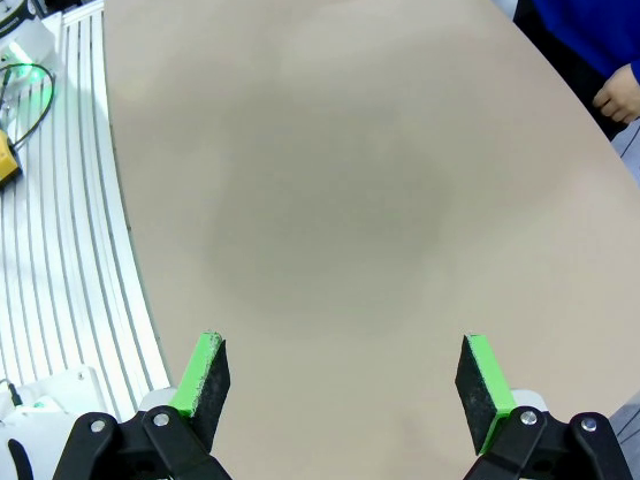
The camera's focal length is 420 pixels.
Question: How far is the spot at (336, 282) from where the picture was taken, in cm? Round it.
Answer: 39

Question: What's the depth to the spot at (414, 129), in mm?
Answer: 454

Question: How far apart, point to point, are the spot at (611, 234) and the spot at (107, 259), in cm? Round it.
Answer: 67

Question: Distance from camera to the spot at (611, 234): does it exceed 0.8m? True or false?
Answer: false

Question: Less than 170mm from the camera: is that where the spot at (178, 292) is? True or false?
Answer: false

